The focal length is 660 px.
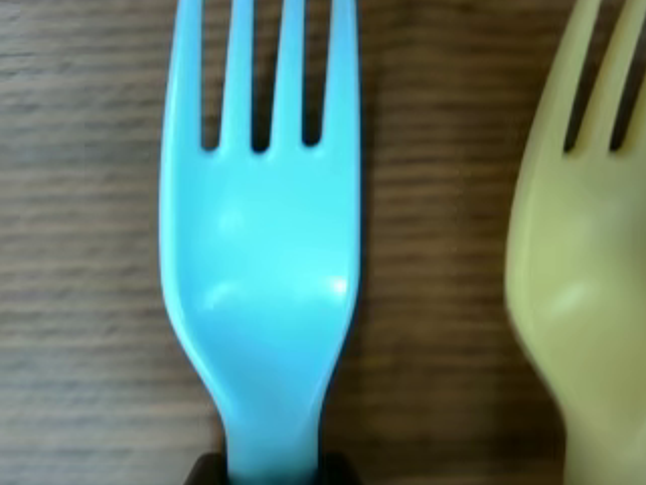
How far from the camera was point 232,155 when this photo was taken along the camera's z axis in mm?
80

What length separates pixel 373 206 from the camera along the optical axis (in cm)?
8.7

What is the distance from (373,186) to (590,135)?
2.7 centimetres

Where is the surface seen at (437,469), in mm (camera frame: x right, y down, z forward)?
(17, 35, 101)

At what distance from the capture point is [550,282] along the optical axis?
8.3 centimetres

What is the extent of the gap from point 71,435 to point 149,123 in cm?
5.1

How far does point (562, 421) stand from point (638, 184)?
0.038 metres

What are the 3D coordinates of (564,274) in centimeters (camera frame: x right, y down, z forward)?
(3.0, 0.4, 8.3)

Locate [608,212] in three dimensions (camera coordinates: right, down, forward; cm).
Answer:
(3.5, -0.4, 8.2)

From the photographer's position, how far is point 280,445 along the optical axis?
3.41 inches

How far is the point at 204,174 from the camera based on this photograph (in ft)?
0.263

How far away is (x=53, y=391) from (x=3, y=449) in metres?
0.014

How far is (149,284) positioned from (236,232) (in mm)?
18

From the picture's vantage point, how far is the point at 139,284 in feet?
0.297

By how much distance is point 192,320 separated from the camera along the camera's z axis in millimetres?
84

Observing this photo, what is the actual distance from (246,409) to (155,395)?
0.72 inches

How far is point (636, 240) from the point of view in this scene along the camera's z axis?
8.2 cm

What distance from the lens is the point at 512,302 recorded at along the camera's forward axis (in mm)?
85
